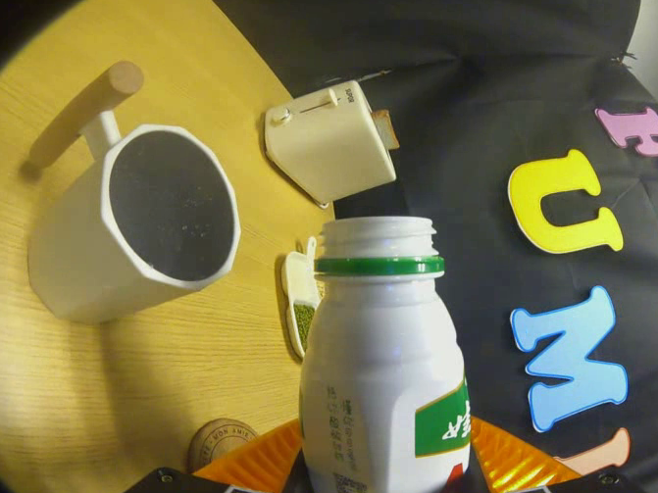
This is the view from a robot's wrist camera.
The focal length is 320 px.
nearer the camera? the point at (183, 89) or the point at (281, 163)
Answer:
point at (183, 89)
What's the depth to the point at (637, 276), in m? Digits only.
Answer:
0.481
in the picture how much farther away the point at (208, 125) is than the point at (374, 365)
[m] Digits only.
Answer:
0.261
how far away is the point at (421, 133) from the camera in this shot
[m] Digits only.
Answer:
0.742
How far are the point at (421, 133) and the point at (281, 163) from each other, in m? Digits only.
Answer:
0.461
